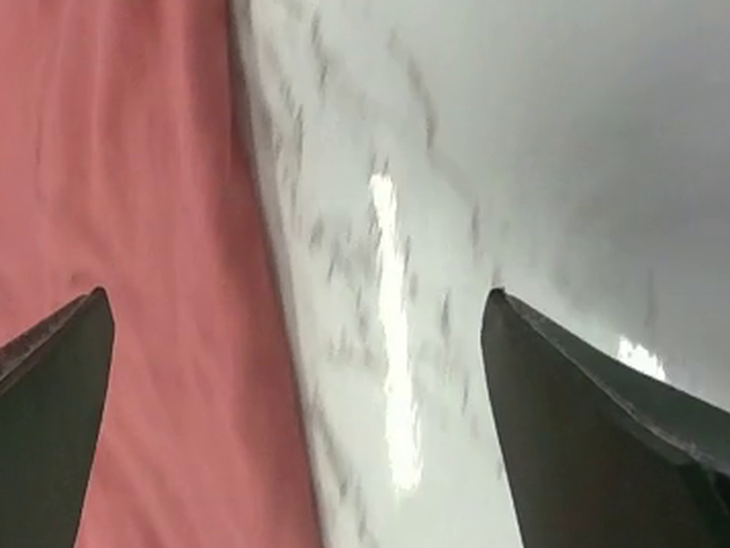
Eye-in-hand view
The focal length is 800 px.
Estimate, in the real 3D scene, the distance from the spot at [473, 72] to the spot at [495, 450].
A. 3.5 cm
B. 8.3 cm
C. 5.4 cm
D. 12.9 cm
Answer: B.
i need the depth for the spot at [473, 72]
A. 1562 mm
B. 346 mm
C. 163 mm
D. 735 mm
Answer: C.
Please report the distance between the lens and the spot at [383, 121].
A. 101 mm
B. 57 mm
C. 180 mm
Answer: C.
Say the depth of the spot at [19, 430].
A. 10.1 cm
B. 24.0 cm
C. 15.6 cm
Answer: A.
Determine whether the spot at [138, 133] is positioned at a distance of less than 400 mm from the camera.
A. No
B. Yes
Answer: B.
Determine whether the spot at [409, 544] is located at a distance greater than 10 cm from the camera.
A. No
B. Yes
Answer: B.
